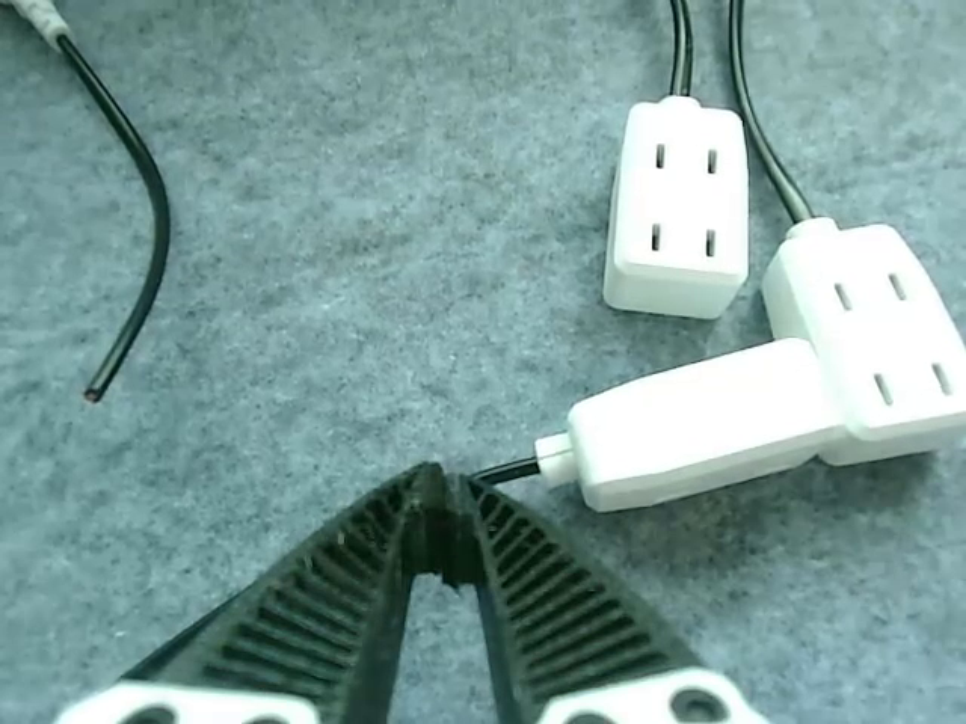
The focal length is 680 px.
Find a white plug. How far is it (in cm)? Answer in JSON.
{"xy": [679, 202], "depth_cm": 15.4}
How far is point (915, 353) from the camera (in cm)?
13.6
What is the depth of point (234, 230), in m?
0.180
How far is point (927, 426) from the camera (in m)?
0.132
